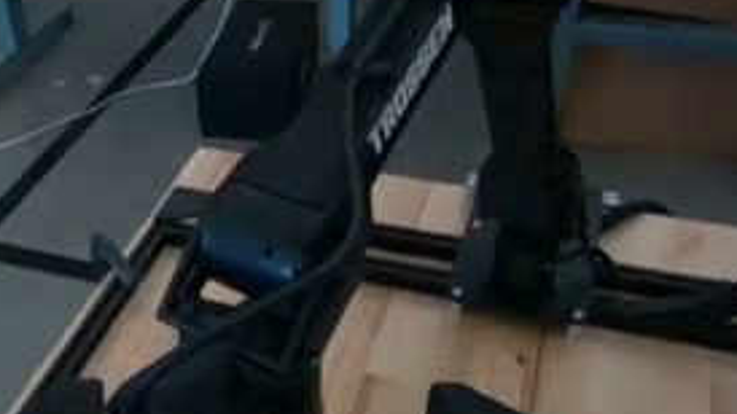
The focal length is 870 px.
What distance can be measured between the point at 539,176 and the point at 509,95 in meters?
0.10

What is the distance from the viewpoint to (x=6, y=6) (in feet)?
9.93

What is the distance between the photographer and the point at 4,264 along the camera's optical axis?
221.8 centimetres

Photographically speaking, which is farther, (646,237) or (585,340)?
(646,237)

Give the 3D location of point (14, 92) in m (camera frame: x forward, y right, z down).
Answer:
(2.996, -1.267, -0.418)

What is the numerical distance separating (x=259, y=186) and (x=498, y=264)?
469mm

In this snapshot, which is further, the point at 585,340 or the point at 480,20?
the point at 585,340

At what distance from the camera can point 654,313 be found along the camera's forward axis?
0.83 m

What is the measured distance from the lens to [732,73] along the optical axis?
2.63 meters

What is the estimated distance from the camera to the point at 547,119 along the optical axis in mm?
685

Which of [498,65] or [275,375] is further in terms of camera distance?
[498,65]

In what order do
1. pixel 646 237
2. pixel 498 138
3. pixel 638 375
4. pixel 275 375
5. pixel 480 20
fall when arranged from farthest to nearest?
1. pixel 646 237
2. pixel 638 375
3. pixel 498 138
4. pixel 480 20
5. pixel 275 375

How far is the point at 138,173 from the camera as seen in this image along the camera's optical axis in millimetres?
2619

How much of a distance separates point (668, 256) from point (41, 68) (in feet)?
9.02

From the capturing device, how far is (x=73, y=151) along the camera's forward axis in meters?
2.70

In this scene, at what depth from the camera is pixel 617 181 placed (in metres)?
2.62

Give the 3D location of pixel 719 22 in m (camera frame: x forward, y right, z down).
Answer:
(2.562, 0.904, -0.479)

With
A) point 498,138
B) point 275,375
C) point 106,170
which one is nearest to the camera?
point 275,375

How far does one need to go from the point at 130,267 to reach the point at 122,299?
0.114 ft

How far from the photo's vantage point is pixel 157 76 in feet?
10.20

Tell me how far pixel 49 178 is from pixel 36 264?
1.442 ft

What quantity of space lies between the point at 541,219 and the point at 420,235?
0.549 feet

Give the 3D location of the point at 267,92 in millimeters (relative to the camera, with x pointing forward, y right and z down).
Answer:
(2762, -325, -357)
